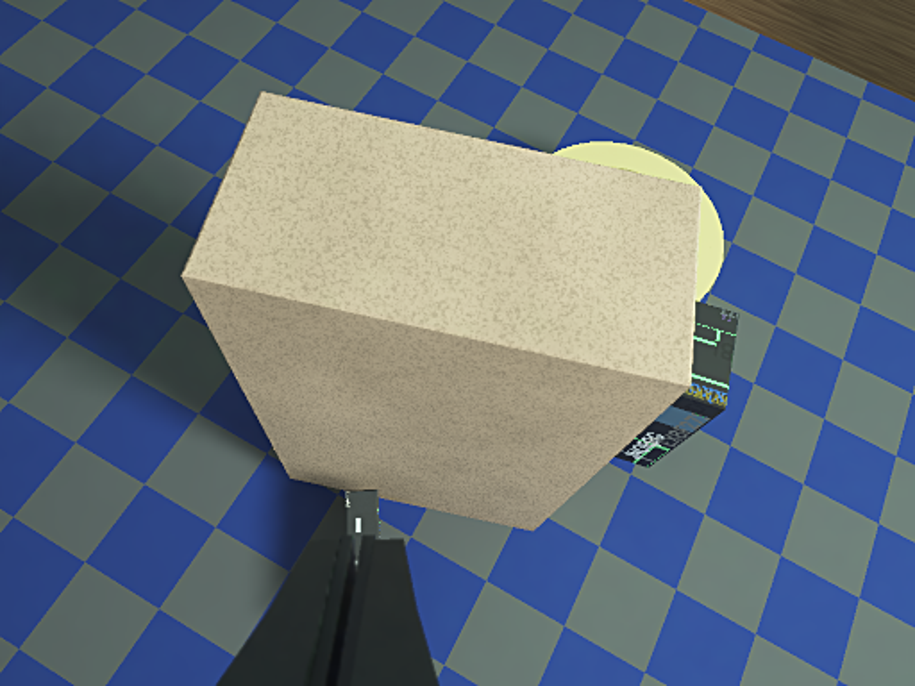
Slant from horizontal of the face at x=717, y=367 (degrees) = 0°
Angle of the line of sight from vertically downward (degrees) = 25°
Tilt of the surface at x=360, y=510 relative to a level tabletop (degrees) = 0°
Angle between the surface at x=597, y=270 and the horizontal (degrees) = 0°
